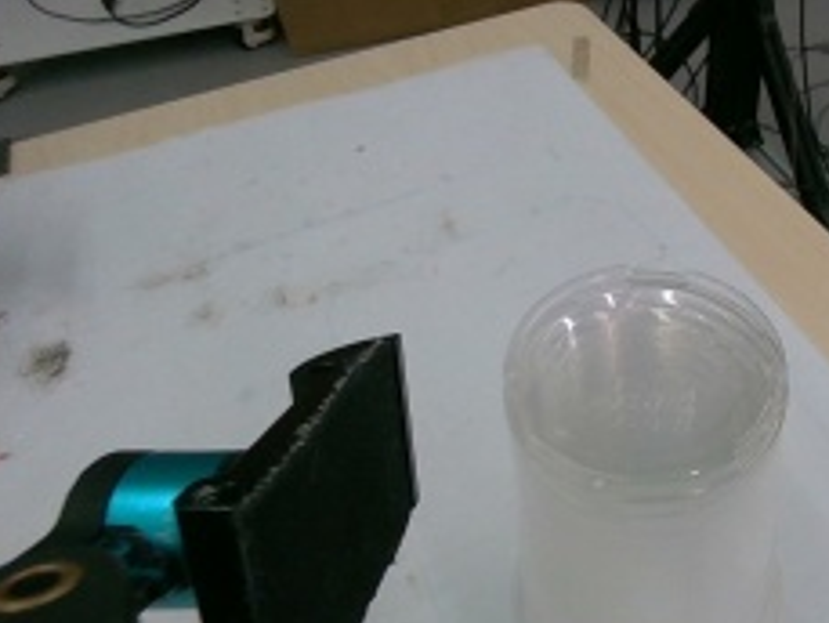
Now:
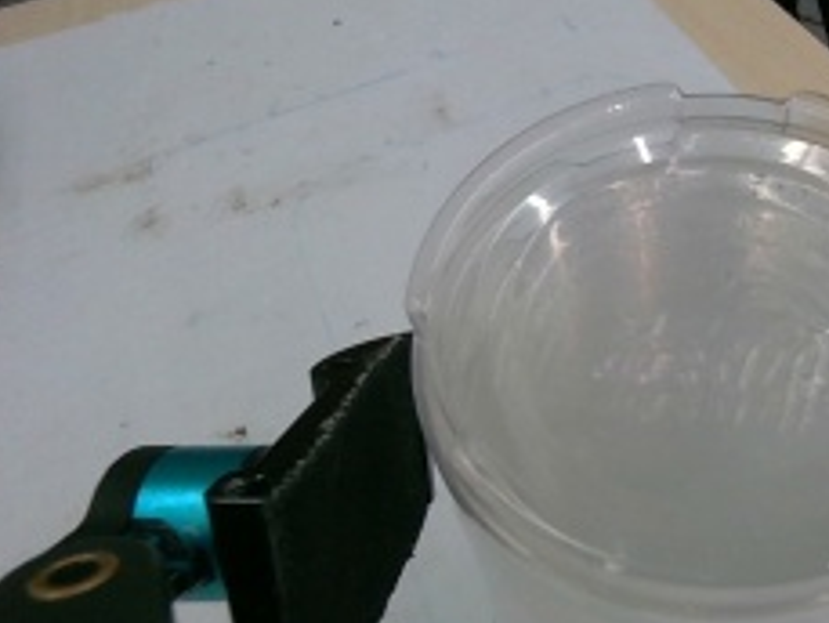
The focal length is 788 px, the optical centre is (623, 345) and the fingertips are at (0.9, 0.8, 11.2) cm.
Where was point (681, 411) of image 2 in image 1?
[629, 423]
